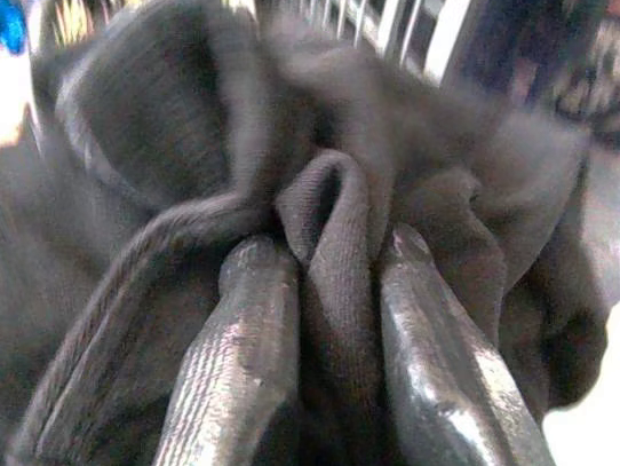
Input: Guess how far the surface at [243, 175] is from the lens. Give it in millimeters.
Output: around 81 mm
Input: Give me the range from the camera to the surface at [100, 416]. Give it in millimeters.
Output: around 72 mm
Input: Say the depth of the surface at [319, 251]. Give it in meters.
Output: around 0.075 m
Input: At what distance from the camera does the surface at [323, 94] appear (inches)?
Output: around 3.8 in
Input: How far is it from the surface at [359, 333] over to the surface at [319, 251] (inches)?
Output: around 0.6 in
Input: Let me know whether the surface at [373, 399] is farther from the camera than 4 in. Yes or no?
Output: no
